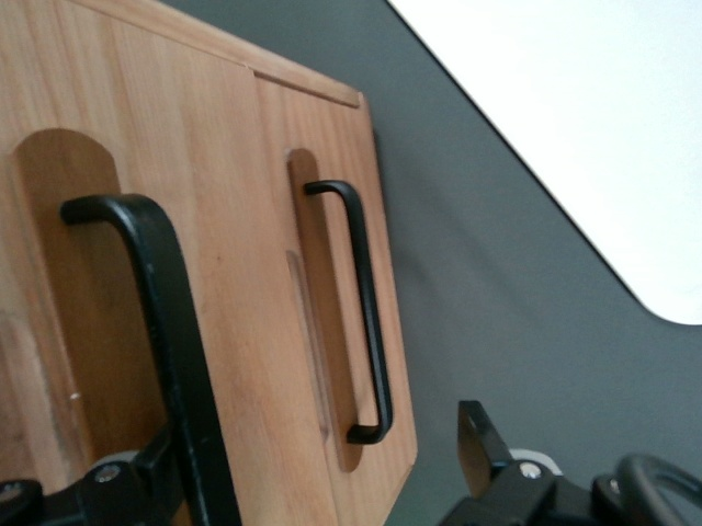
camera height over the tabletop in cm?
35.7

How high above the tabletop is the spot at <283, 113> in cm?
13.9

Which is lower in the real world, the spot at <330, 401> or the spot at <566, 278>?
spot at <566, 278>

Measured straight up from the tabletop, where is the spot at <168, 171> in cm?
23.6

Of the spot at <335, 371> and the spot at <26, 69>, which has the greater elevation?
spot at <26, 69>

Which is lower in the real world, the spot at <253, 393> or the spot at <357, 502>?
spot at <357, 502>

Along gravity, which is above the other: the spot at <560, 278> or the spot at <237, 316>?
spot at <237, 316>

